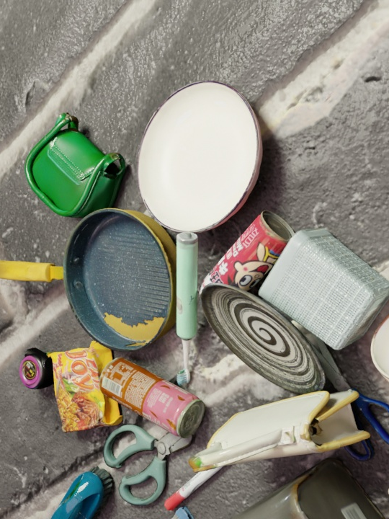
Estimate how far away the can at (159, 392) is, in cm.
89.7
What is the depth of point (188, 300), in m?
0.830
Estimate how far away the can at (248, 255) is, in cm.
80.8
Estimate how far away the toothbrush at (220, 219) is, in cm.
85.8
